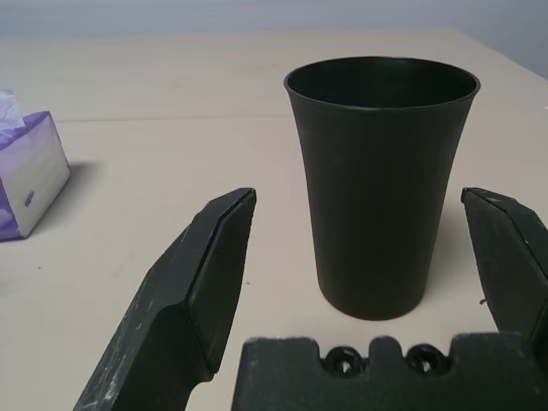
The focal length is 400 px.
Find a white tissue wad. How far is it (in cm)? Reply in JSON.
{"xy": [34, 169], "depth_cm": 28.5}
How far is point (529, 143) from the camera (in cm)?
39.0
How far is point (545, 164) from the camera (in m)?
0.352
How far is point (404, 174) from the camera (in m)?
0.156
